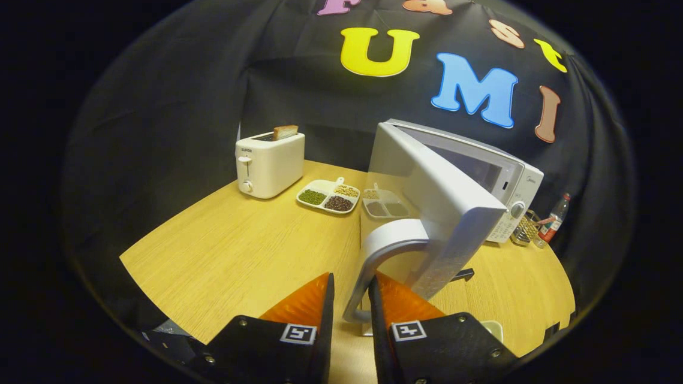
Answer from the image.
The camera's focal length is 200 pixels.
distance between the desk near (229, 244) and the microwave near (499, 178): 60.6 cm
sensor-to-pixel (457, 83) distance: 53.3 cm
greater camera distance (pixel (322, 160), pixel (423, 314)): pixel (322, 160)
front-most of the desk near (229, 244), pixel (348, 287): pixel (348, 287)
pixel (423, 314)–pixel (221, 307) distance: 28.8 cm
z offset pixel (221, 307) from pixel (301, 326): 13.7 cm
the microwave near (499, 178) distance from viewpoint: 34.1 cm
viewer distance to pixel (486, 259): 34.2 cm
